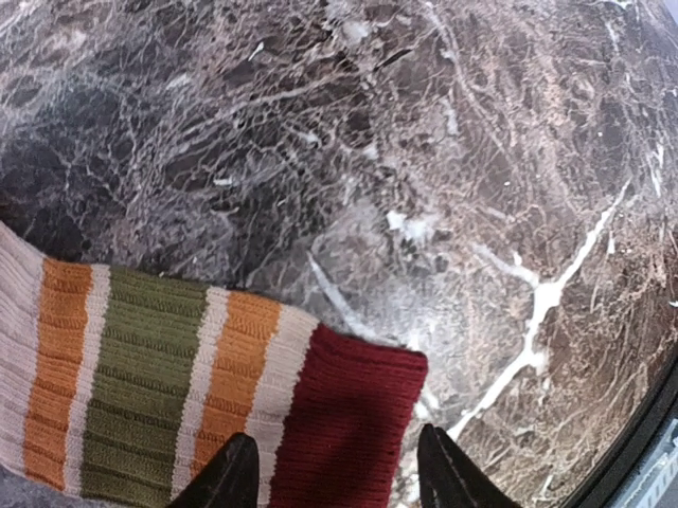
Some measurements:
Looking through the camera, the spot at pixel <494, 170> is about 13.1 centimetres away.
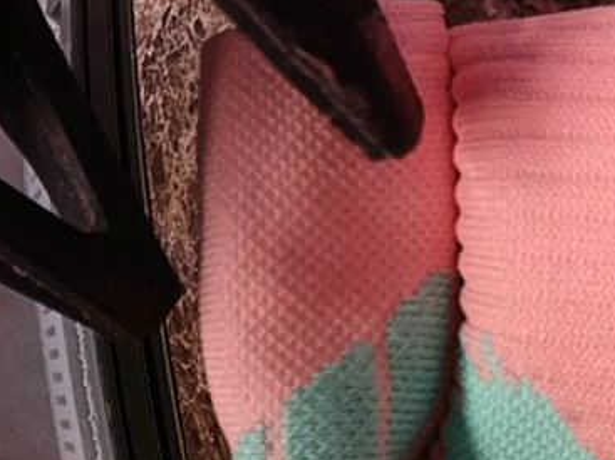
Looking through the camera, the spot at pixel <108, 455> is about 20.6 centimetres away.
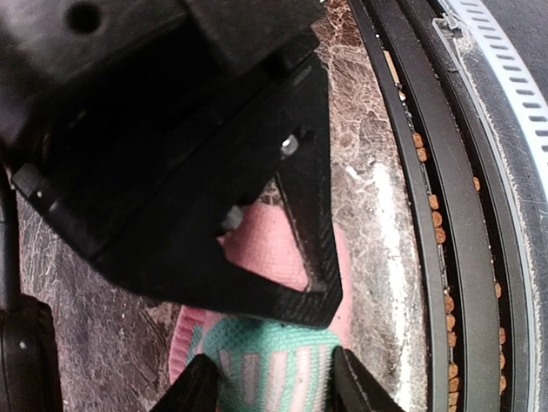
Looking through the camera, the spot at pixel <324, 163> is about 7.8 centimetres away.
